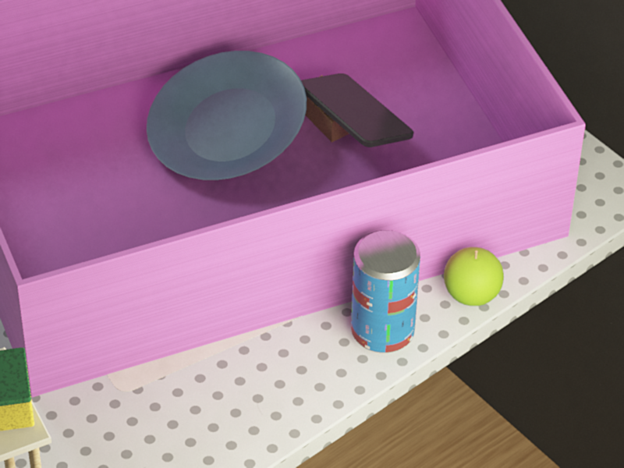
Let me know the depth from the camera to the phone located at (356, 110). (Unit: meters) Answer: 2.43 m
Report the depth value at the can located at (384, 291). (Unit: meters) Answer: 2.18 m
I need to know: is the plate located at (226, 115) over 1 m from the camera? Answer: yes
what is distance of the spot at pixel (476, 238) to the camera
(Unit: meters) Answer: 2.31 m
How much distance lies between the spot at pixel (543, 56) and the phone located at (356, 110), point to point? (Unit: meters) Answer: 0.45 m
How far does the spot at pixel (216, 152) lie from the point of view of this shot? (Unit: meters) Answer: 2.43 m
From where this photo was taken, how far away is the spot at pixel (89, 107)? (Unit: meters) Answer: 2.49 m
